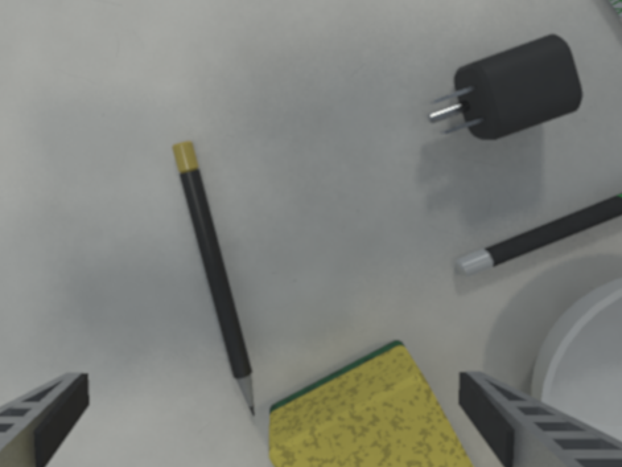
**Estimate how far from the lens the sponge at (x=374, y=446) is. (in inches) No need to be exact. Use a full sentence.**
Seen from the camera, the sponge at (x=374, y=446) lies at a depth of 8 inches.

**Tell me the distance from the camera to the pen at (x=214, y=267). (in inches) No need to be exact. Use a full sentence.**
The distance between the lens and the pen at (x=214, y=267) is 9 inches.

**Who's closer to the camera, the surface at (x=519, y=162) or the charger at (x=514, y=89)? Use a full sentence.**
Of the surface at (x=519, y=162) and the charger at (x=514, y=89), the camera is closer to the charger at (x=514, y=89).

